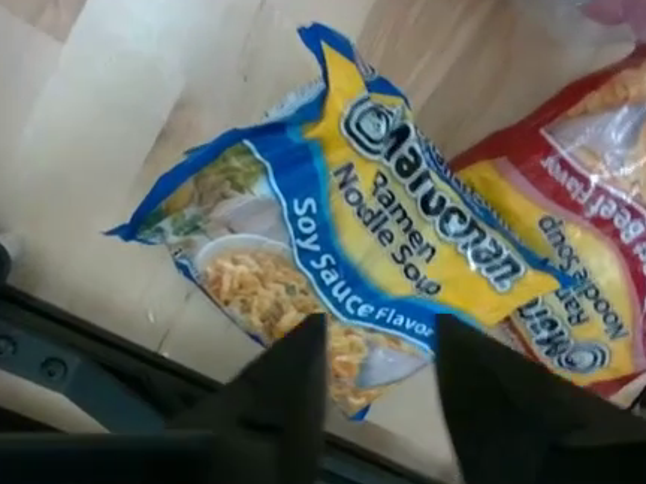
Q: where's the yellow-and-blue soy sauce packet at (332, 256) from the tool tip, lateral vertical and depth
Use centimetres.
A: For the jaws to reach the yellow-and-blue soy sauce packet at (332, 256), they need to travel 1.2cm left, 0.4cm up and 4.1cm forward.
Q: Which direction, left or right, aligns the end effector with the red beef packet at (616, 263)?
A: Relative to my fingers, the red beef packet at (616, 263) is on my right.
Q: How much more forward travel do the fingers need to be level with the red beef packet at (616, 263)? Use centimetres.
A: Moving straight along its axis, the tool tip reaches the level of the red beef packet at (616, 263) after 5.7cm.
